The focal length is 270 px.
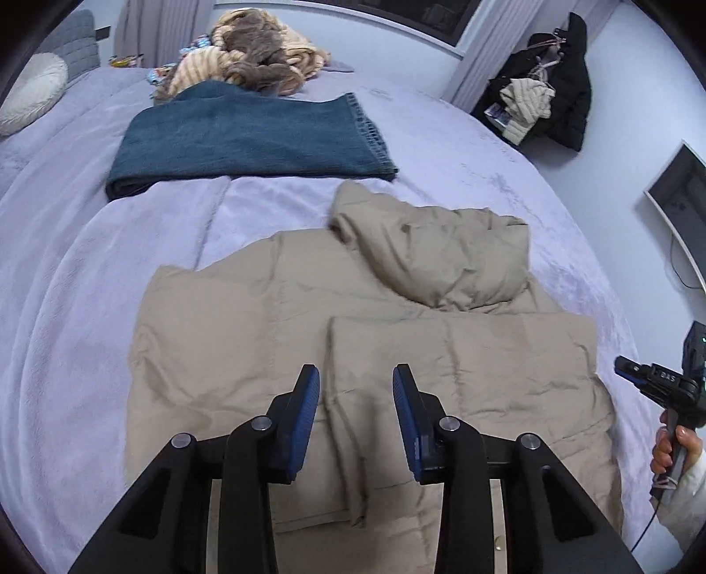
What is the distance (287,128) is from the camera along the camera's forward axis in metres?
0.346

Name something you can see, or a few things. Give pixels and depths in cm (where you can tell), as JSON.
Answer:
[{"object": "lilac bed", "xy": [66, 274]}, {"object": "tan puffer jacket", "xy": [274, 336], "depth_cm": 17.4}]

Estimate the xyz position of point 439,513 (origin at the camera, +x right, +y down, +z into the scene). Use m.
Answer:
(0.058, 0.145, 0.143)

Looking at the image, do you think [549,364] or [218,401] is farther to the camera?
[549,364]

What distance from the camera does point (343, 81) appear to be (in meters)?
0.696

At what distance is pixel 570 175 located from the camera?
1.165 metres

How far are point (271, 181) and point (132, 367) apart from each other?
26.5 cm

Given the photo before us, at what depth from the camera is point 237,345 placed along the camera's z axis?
162mm

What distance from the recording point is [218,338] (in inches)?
6.29

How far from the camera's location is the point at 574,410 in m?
0.204

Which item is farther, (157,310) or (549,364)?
(549,364)

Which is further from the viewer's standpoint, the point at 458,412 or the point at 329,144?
the point at 329,144

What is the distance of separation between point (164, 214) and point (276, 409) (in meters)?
0.263

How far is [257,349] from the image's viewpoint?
16.6 centimetres

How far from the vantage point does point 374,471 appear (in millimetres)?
143

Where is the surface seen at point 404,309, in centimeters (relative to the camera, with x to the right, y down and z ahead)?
(4.0, 0.4, 22.7)

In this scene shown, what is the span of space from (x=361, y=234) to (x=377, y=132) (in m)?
0.298

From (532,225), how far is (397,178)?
355mm
